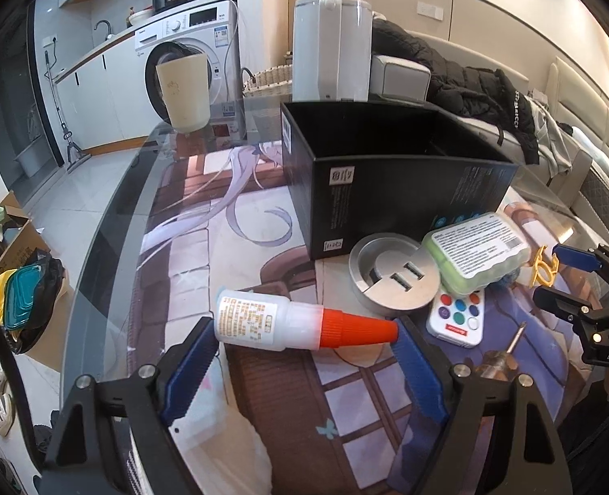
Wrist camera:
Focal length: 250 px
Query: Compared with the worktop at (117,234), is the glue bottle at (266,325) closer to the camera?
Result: Yes
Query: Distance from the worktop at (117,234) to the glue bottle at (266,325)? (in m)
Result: 0.188 metres
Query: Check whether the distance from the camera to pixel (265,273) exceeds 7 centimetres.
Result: Yes
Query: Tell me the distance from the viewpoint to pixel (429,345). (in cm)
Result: 8.4 centimetres
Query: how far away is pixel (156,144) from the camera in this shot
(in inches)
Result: 13.0 inches
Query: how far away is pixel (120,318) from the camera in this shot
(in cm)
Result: 13.0 centimetres
